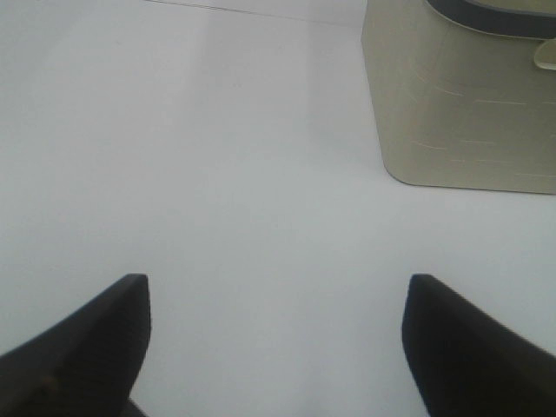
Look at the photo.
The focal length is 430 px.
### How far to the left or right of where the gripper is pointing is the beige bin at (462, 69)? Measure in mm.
143 mm to the right.

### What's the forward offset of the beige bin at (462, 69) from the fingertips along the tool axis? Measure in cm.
Approx. 23.5 cm.

